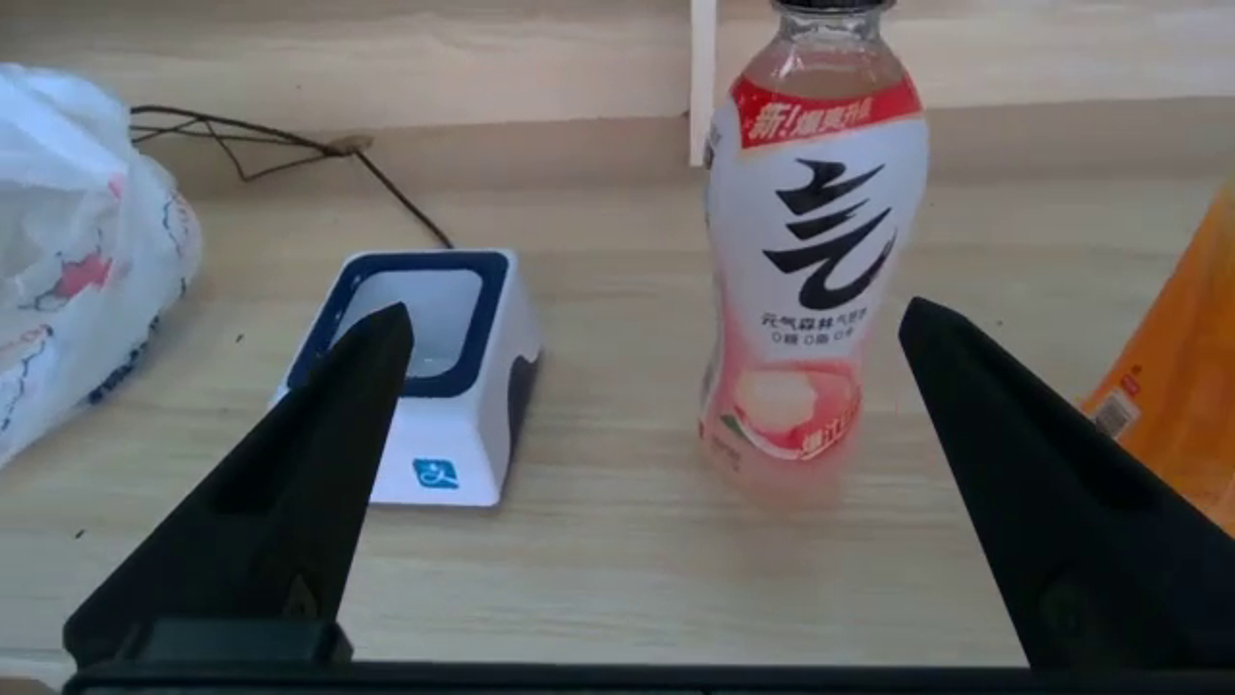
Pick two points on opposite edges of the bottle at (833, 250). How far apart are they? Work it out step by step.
Physical size ≈ 5.6 cm
Edge pixels: (712, 248), (901, 252)
Apparent size = sqrt((901 - 712)^2 + (252 - 248)^2) = 189 px
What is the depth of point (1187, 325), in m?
0.201
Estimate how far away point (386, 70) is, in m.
0.566
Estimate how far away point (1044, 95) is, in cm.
49.7
